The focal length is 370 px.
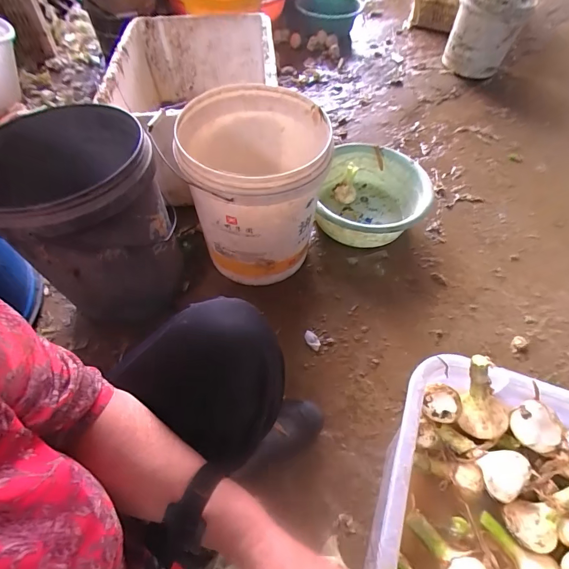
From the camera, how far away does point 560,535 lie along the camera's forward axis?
422 millimetres

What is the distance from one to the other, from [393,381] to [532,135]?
114.1 centimetres

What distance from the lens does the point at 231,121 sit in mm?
845

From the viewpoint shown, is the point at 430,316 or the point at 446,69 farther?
the point at 446,69

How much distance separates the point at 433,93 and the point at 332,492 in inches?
59.29

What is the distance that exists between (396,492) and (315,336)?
0.460 metres

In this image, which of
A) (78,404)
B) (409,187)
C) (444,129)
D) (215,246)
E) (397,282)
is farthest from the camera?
(444,129)

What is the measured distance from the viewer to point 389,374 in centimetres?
82.7

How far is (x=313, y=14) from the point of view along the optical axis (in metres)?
1.810

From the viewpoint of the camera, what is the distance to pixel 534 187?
1184 mm

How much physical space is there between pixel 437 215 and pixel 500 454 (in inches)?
31.39

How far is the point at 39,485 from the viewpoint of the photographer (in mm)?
231

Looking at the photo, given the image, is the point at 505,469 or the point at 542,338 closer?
the point at 505,469

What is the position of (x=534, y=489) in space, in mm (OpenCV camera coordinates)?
(304, 250, 453)

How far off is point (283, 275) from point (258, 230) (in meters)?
0.217

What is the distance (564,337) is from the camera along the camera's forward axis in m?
0.881

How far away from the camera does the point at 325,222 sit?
3.186 feet

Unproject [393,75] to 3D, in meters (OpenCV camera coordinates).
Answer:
(0.455, -0.871, 1.551)

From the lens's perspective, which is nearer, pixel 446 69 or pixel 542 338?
pixel 542 338

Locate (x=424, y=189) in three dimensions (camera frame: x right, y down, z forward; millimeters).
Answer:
(389, -263, 1034)

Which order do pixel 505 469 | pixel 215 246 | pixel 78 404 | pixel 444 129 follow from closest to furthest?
1. pixel 78 404
2. pixel 505 469
3. pixel 215 246
4. pixel 444 129

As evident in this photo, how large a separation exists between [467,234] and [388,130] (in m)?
0.540

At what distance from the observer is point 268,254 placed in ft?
2.745
